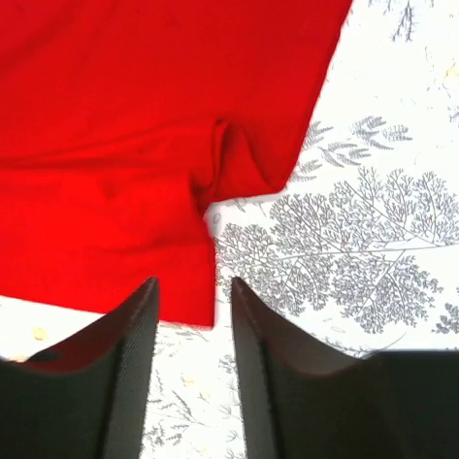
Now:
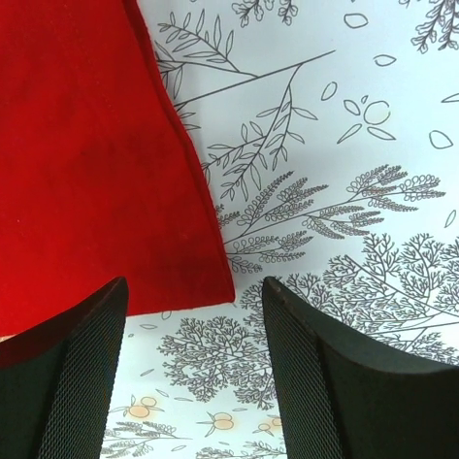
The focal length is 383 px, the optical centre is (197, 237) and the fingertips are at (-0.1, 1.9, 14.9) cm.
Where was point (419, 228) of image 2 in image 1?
[396, 164]
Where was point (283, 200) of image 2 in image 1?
[305, 136]
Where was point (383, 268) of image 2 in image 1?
[371, 194]
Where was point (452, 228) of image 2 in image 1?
[419, 166]
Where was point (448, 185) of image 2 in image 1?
[414, 133]
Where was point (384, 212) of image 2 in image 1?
[371, 149]
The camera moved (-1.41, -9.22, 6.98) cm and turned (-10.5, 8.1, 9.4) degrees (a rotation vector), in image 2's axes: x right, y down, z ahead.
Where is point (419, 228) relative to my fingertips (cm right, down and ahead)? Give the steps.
In image 1: (396, 164)
Lens distortion: small
With the camera's turn undone = (396, 164) rotated by (10.5, -8.1, -9.4) degrees = (321, 67)
Shift in y = 67 - 228 = -161 px
Pixels from centre = 67 - 237 = -170 px
Depth = (focal length * move down - pixels from centre * move ahead) / shift = (383 * (-9.22) - (-170) * 6.98) / (-161) = (-3531.26 - (-1186.6)) / (-161) = -2344.66 / (-161) = 14.6 cm
Right of the camera = (x - centre x) * depth / focal length = (419 - 197) * 14.6 / 383 = 8.5 cm
Down from the camera = (y - centre y) * depth / focal length = (228 - 237) * 14.6 / 383 = -0.3 cm
From the fingertips = (right, down, depth) - fingertips = (8.5, -0.3, 14.6) - (-0.1, 1.9, 14.9) = (8.6, -2.2, -0.3) cm
Would closing now pinch that exact spot? no
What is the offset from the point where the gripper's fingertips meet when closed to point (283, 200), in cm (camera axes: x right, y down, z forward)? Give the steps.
In image 1: (305, 136)
Lens distortion: small
With the camera's turn undone = (305, 136) rotated by (10.5, -8.1, -9.4) degrees = (230, 47)
Shift in y = 47 - 200 = -153 px
Pixels from centre = 47 - 237 = -190 px
Depth = (focal length * move down - pixels from centre * move ahead) / shift = (383 * (-9.22) - (-190) * 6.98) / (-153) = (-3531.26 - (-1326.2)) / (-153) = -2205.06 / (-153) = 14.4 cm
Right of the camera = (x - centre x) * depth / focal length = (283 - 197) * 14.4 / 383 = 3.2 cm
Down from the camera = (y - centre y) * depth / focal length = (200 - 237) * 14.4 / 383 = -1.4 cm
From the fingertips = (right, down, depth) - fingertips = (3.2, -1.4, 14.4) - (-0.1, 1.9, 14.9) = (3.3, -3.3, -0.5) cm
Would closing now pinch that exact spot? no
